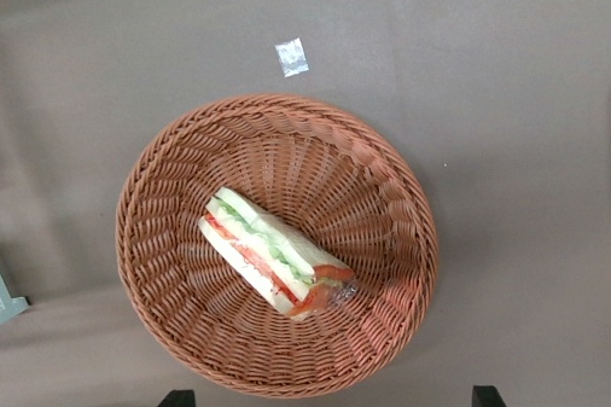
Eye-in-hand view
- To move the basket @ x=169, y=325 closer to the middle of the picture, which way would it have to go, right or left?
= right
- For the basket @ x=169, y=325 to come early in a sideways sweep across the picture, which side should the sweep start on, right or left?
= left
